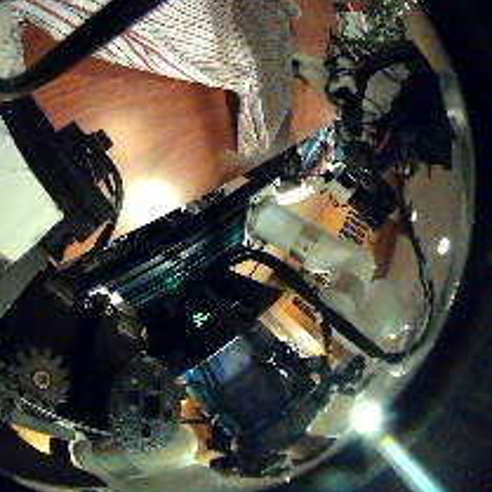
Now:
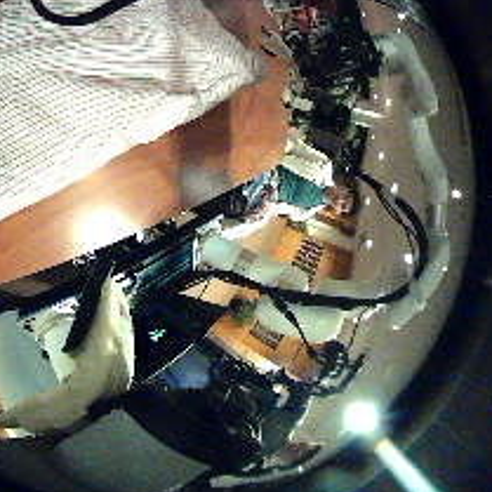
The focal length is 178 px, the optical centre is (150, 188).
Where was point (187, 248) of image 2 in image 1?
[238, 221]
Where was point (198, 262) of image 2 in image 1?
[250, 236]
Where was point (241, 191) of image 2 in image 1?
[295, 151]
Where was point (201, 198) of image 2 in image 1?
[259, 159]
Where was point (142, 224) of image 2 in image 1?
[182, 199]
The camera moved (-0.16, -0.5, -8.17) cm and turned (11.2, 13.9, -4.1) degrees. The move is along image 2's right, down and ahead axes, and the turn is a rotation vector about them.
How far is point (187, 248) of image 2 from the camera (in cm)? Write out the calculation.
In image 1: (238, 221)
Lens distortion: too large to triangulate
Estimated depth ≈ 47.5 cm
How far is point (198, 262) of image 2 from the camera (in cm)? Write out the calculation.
In image 1: (250, 236)
Lens distortion: too large to triangulate
Estimated depth ≈ 52.2 cm
